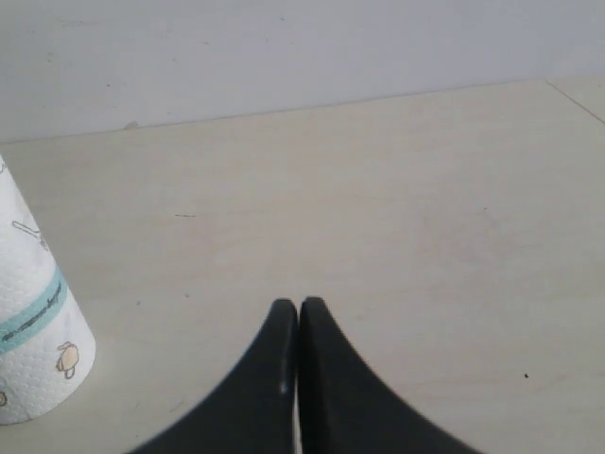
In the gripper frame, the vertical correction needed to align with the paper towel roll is 10.9 cm down.
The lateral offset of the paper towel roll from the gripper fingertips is 15.7 cm to the left.
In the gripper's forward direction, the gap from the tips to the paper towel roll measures 14.7 cm.
